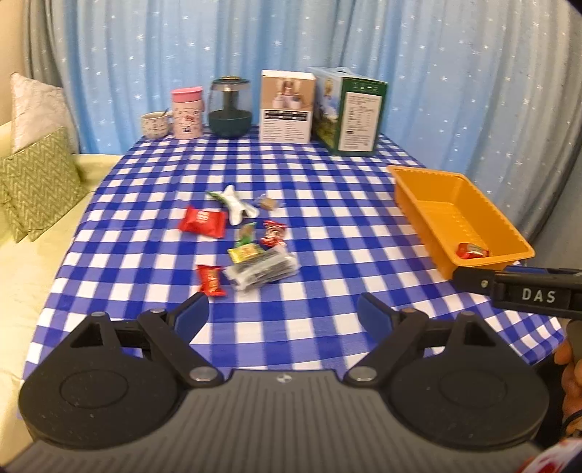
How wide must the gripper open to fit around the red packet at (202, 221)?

3.7 cm

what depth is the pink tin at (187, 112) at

65.1 cm

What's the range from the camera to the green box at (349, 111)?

58.1 cm

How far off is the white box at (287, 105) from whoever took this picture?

63.5 cm

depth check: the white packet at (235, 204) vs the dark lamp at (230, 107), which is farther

the dark lamp

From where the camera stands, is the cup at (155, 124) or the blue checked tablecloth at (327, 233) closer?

the blue checked tablecloth

